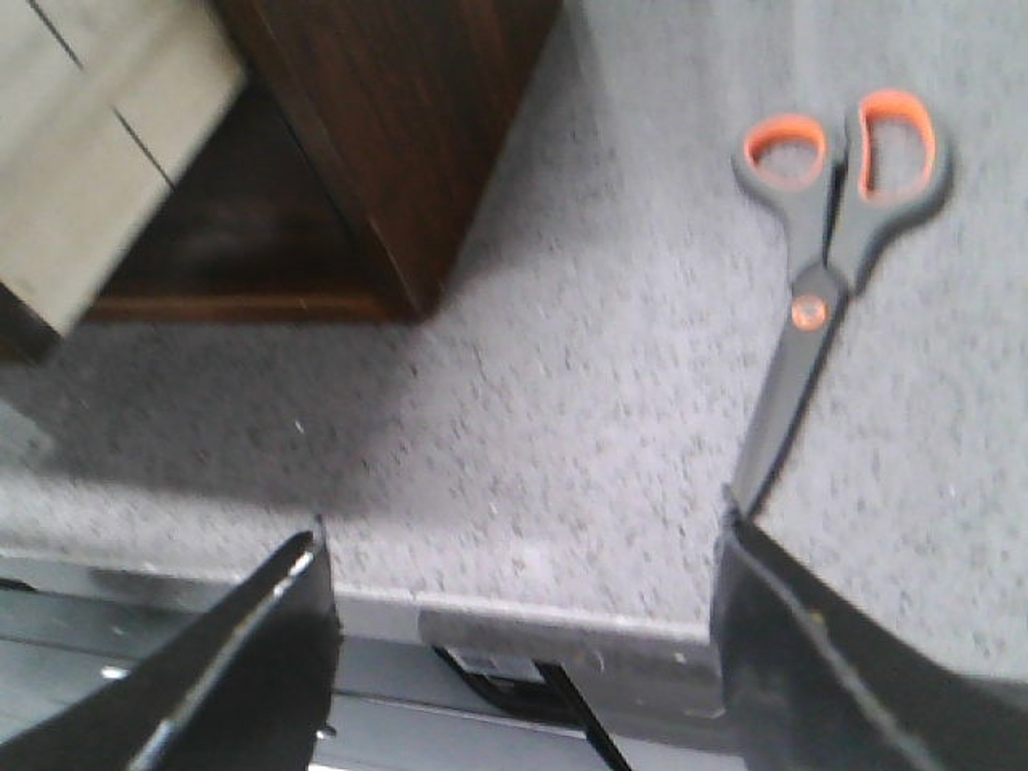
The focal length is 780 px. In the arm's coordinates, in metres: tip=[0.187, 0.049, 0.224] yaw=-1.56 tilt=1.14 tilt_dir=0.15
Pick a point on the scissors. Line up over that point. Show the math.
Scissors: at (840, 220)
Where the gripper would land: below the image
Gap right in the image: about 0.094 m
Gap up in the image: about 0.173 m
Image right, in the arm's axes = (cos(yaw), sin(yaw)) = (cos(-1.56), sin(-1.56)) = (0.011, -1.000)
Image up, in the arm's axes = (-sin(yaw), cos(yaw)) = (1.000, 0.011)
Move = gap right * image right + gap up * image up = 0.094 * (0.011, -1.000) + 0.173 * (1.000, 0.011) = (0.174, -0.092) m
Target = tip + move = (0.187, 0.049) + (0.174, -0.092) = (0.361, -0.043) m
Length of the move = sqrt(0.174^2 + (-0.092)^2) = 0.197 m
Lined up before the move (within 0.02 m)? 0.197 >= 0.02, so no
